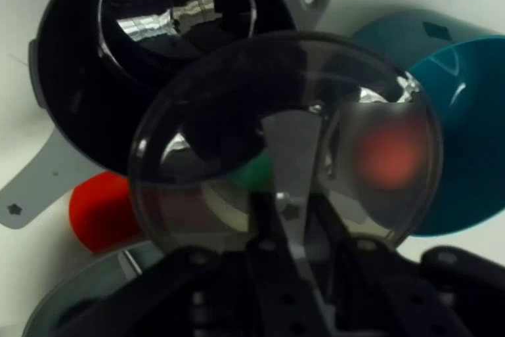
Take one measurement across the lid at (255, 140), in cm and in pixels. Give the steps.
True size ≈ 10.3 cm
Opposite edges: (133, 145), (439, 134)
Apparent size = sqrt((439 - 133)^2 + (145 - 134)^2) = 306 px
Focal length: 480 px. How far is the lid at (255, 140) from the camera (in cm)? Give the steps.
Distance = focal length * true size / apparent size = 480 * 10.3 / 306 = 16.2 cm
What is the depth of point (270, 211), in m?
0.15
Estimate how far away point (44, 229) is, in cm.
33.8
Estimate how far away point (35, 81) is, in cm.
20.7
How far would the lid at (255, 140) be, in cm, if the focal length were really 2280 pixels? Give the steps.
Distance = focal length * true size / apparent size = 2280 * 10.3 / 306 = 76.7 cm
